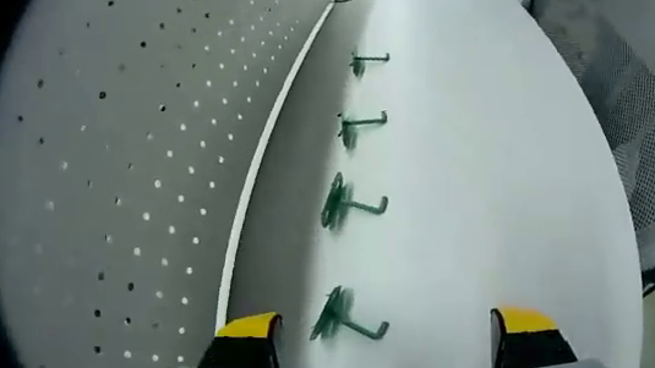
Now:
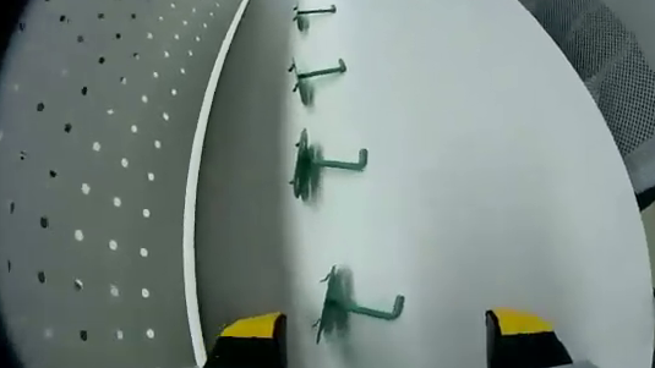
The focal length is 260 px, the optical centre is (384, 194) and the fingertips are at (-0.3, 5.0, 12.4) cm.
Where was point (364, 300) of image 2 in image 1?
[358, 318]
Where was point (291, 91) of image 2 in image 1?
[337, 135]
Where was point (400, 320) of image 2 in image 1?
[384, 341]
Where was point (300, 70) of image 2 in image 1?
[347, 117]
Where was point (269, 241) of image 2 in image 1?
[297, 257]
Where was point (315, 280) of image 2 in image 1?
[324, 294]
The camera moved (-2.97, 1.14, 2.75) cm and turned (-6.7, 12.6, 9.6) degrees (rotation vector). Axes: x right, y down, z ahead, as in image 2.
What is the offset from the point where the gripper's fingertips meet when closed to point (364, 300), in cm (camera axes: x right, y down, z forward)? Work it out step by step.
Match in image 1: (358, 318)
Lens distortion: small
Without the rotation = (358, 318) rotated by (6.7, -12.6, -9.6) degrees = (320, 294)
Shift in x = 320 - 364 = -44 px
Pixels from centre = 320 - 384 = -64 px
Depth = (focal length · move right - pixels from centre · move ahead) / shift = (260 · (-2.97) - (-64) · 2.75) / (-44) = (-772.2 - (-176)) / (-44) = -596.2 / (-44) = 13.6 cm
Right of the camera ≈ -1.1 cm
Down from the camera ≈ 5.8 cm
Offset = (right, down, depth) - fingertips = (-1.1, 5.8, 13.6) - (-0.3, 5.0, 12.4) = (-0.8, 0.8, 1.2) cm
Would the fingertips close on that exact spot? maybe
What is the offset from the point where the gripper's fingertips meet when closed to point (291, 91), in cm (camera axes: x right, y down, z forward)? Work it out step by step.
Match in image 1: (337, 135)
Lens distortion: too large to triangulate
Depth ≈ 19.1 cm
Right of the camera ≈ -7.6 cm
Down from the camera ≈ -8.5 cm
Offset = (right, down, depth) - fingertips = (-7.6, -8.5, 19.1) - (-0.3, 5.0, 12.4) = (-7.3, -13.5, 6.7) cm
Would the fingertips close on that exact spot? no
